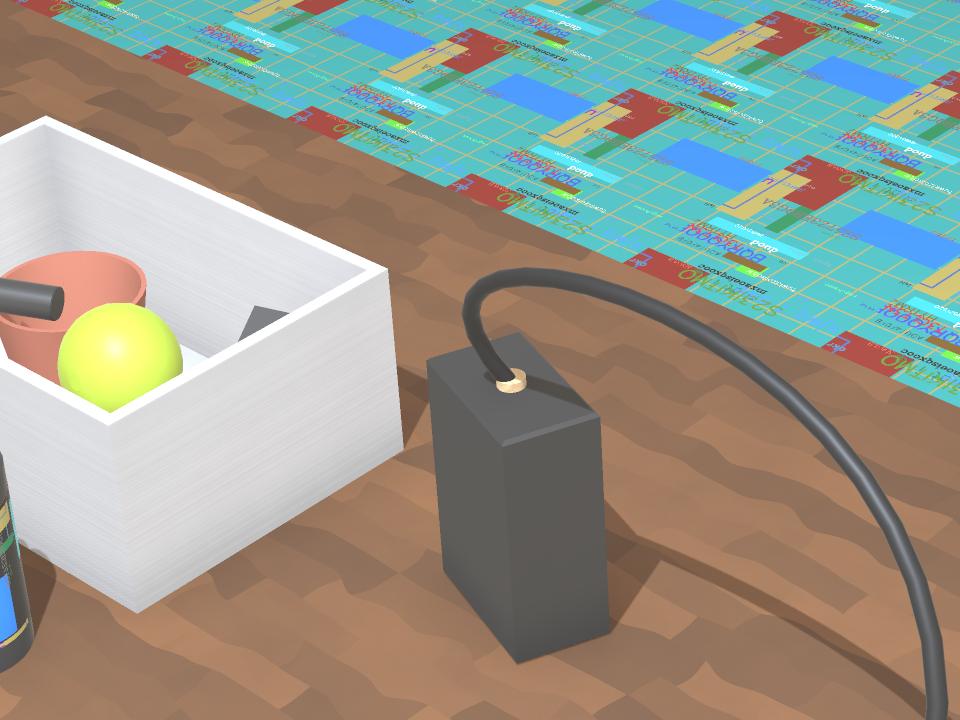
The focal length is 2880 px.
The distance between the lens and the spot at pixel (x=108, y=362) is 5.1 feet.
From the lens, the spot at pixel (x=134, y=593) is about 5.0 feet away.
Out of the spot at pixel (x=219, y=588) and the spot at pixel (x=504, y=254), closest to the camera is the spot at pixel (x=219, y=588).
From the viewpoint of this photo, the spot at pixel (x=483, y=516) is 4.8 feet away.
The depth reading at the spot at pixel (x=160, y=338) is 5.2 feet.
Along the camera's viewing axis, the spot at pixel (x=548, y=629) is 4.8 feet out.
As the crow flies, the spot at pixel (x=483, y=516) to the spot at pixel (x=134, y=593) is 0.7 feet.
